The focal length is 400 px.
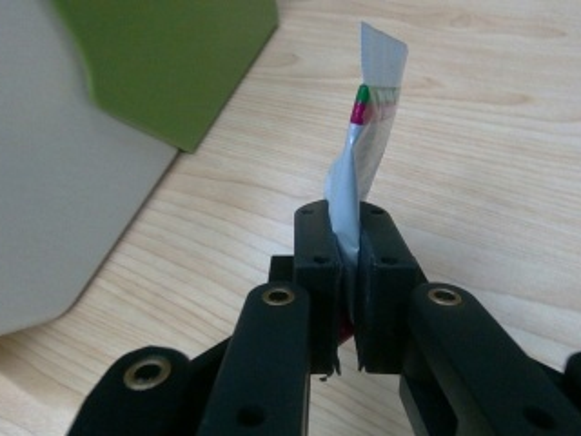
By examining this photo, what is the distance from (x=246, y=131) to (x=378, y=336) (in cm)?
16.8

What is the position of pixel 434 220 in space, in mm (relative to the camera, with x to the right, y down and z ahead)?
(66, 1, 178)

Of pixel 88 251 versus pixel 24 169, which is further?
pixel 88 251

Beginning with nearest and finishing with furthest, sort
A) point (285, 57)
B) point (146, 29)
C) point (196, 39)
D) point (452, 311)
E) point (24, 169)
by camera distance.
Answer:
point (452, 311), point (24, 169), point (146, 29), point (196, 39), point (285, 57)

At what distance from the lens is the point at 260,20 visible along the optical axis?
9.59 inches

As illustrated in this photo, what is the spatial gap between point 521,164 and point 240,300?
0.146 metres

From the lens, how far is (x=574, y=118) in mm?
193

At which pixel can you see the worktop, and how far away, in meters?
[552, 137], 0.190 meters

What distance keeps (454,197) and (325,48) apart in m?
0.130

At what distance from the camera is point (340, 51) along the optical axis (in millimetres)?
245

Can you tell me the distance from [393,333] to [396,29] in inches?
8.90

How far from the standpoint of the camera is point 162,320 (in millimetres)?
175

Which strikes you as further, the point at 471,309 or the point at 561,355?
the point at 561,355

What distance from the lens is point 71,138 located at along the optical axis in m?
0.154

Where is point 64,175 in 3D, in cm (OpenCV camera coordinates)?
(-9.0, -1.7, 15.8)

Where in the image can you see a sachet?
[367, 137]

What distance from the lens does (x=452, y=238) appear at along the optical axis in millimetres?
172

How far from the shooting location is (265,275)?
7.00 inches

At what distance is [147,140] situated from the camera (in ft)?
0.629
